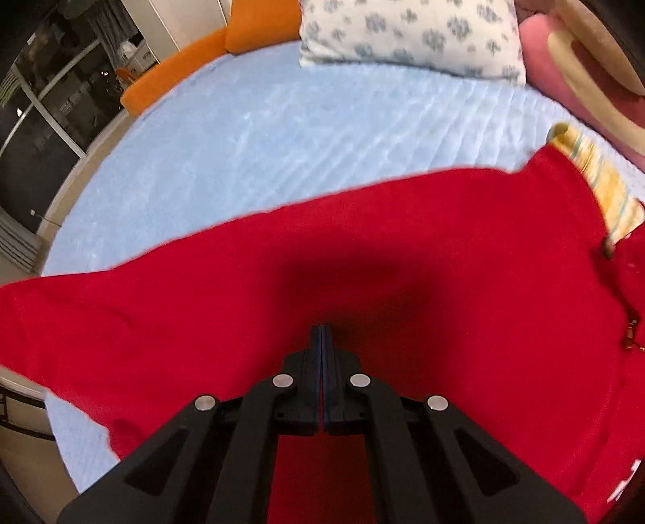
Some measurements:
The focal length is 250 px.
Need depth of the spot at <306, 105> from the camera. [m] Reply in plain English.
The spot at <306, 105> has a depth from the camera of 0.253 m.
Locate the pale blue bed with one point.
<250, 133>
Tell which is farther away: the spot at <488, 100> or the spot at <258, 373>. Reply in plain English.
Of the spot at <488, 100> and the spot at <258, 373>, the one farther from the camera is the spot at <488, 100>.
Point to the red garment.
<403, 250>
